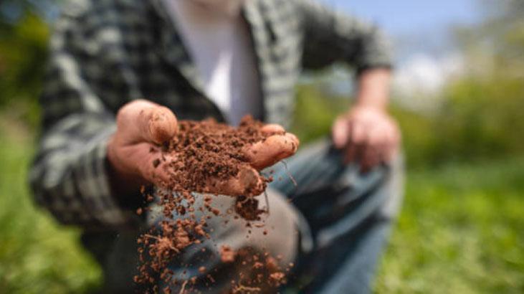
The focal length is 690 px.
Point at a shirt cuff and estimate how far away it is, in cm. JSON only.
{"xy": [99, 187], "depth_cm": 98.3}
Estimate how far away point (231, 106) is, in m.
1.266
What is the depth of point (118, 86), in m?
1.211
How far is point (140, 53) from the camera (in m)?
1.241
